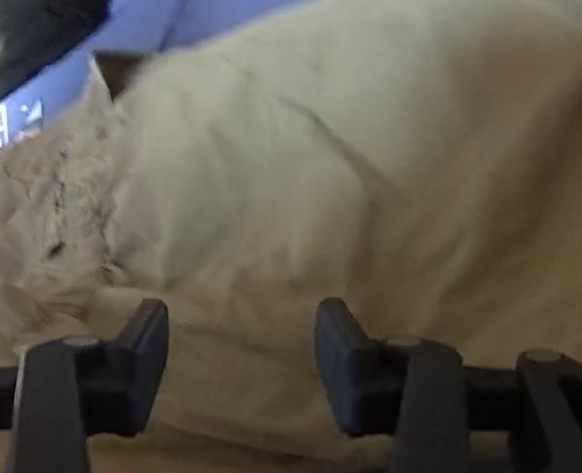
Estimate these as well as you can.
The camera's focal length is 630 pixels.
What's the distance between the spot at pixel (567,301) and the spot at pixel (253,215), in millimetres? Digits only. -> 117
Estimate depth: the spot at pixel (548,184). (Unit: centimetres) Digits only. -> 19
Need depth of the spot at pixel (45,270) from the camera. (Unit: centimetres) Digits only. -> 33
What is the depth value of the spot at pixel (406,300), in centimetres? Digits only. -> 19
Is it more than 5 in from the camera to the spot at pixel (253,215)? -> yes
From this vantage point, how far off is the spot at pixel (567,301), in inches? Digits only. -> 7
